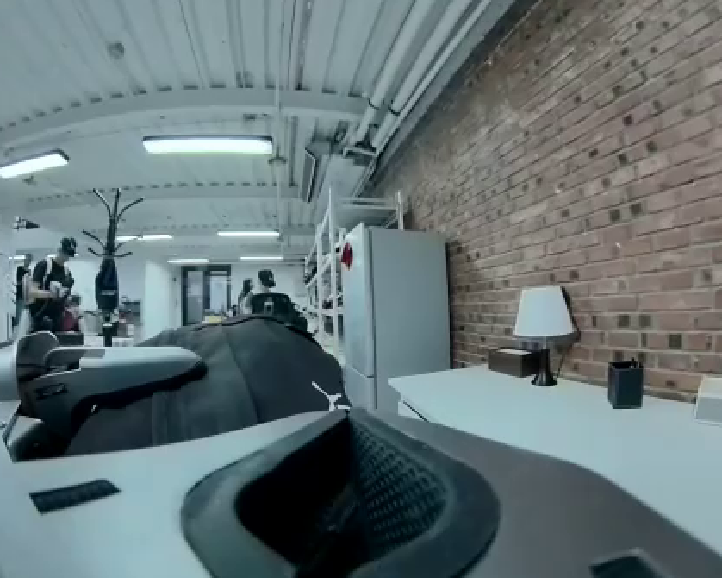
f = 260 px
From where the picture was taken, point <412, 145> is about 203 cm away.
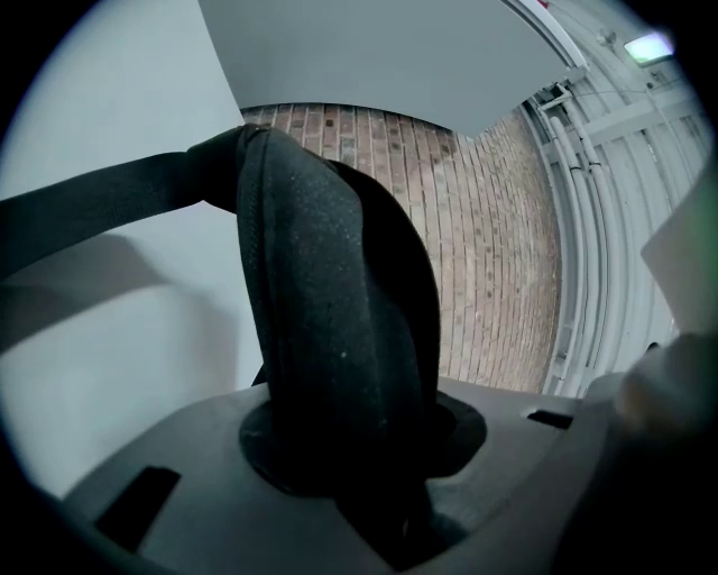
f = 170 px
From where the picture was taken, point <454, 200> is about 58 cm away.
